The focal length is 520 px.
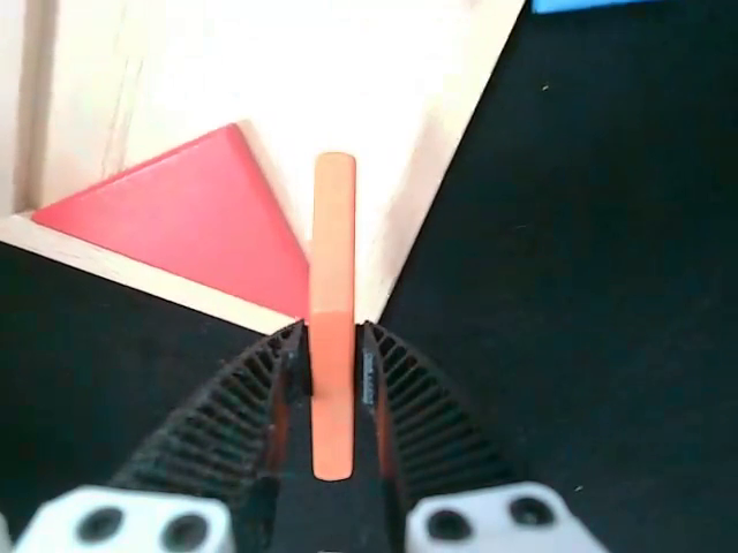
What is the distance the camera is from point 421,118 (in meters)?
0.141

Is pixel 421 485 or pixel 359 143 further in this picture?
pixel 359 143

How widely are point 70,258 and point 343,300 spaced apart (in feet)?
0.311

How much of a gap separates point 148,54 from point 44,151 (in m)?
0.043

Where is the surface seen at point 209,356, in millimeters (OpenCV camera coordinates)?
(-52, 30, 179)

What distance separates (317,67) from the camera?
0.450 ft

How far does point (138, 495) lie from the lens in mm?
77

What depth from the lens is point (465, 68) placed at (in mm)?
134

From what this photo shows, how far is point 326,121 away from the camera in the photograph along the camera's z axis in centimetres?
14.3

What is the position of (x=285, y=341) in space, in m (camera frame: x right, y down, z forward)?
(-0.018, 0.017, 0.119)

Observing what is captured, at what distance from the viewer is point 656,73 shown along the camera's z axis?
0.447 feet

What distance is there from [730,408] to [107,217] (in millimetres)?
214

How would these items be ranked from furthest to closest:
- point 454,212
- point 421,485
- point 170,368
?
point 170,368
point 454,212
point 421,485

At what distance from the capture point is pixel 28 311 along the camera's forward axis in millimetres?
173

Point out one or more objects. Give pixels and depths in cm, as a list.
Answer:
- wooden tray (404, 114): 14.1 cm
- red triangle (190, 214): 15.1 cm

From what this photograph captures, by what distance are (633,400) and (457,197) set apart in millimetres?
98

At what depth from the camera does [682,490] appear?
0.199 meters

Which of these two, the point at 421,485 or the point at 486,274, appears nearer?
the point at 421,485
